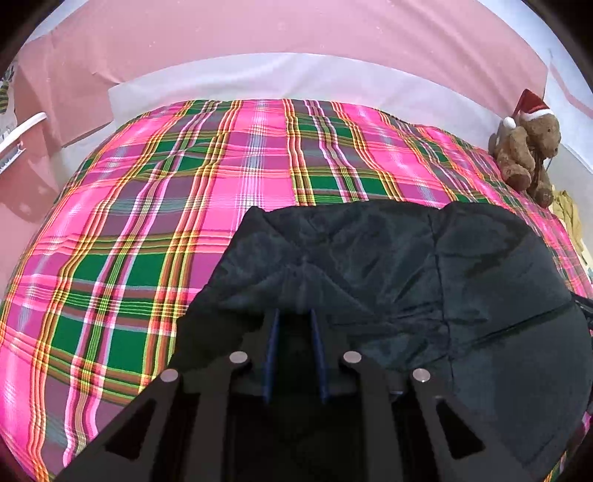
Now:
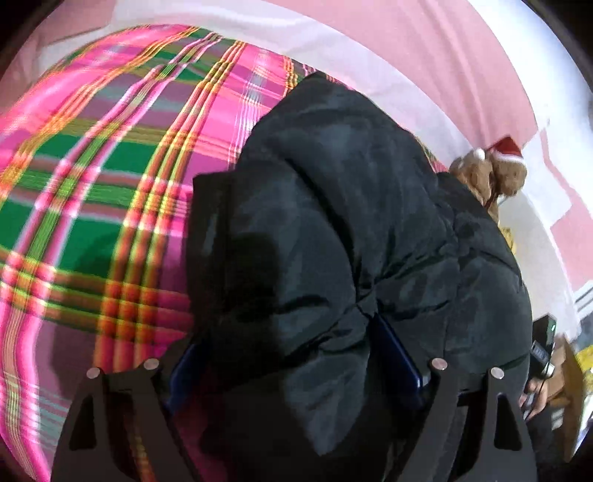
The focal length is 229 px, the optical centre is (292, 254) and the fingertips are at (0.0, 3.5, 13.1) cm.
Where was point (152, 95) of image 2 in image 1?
[157, 198]
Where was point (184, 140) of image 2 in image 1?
[187, 242]
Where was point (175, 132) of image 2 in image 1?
[179, 235]
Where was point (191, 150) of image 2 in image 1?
[193, 252]
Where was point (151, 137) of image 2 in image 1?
[161, 246]
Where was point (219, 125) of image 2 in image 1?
[219, 213]
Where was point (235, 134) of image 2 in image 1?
[234, 218]
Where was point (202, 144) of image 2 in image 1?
[204, 241]
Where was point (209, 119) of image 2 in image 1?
[210, 210]
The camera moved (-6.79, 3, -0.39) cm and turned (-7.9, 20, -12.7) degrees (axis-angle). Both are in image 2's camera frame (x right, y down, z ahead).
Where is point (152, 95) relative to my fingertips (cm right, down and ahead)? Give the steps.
Same point in image 1: (157, 198)
Lens distortion: too large to triangulate
Estimated depth ≈ 16.8 cm
Right of the camera ≈ -15.4 cm
Down from the camera ≈ -17.5 cm
Offset = (right, down, depth) - fingertips = (-15.4, -17.5, 16.8) - (0.0, 3.5, 13.1) = (-15.4, -21.0, 3.7) cm
Between the fingers? no
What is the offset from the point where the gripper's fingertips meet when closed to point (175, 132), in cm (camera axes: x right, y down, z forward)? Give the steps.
Same point in image 1: (179, 235)
Lens distortion: too large to triangulate
Estimated depth ≈ 16.2 cm
Right of the camera ≈ -10.4 cm
Down from the camera ≈ -10.8 cm
Offset = (right, down, depth) - fingertips = (-10.4, -10.8, 16.2) - (0.0, 3.5, 13.1) = (-10.4, -14.3, 3.1) cm
Between the fingers? no
